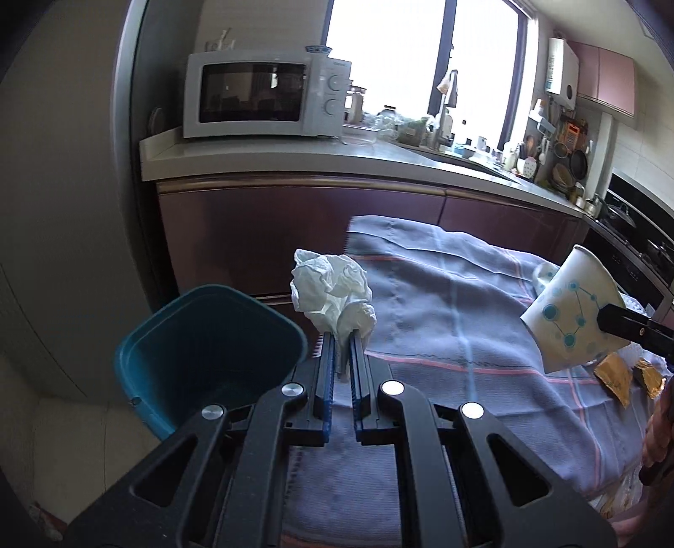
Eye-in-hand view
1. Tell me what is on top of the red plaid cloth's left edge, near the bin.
The cloth is mostly blue-grey, not red.
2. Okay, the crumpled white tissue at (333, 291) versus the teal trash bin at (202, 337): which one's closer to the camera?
the crumpled white tissue
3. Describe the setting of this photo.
It is a home kitchen with a long counter beneath a bright window.
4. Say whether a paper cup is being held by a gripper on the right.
Yes, it is.
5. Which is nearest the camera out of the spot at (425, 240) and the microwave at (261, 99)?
the spot at (425, 240)
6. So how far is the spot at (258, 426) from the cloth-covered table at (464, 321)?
0.265 metres
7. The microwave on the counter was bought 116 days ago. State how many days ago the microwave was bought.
The microwave was bought 116 days ago.
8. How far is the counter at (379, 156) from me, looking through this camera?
0.586 metres
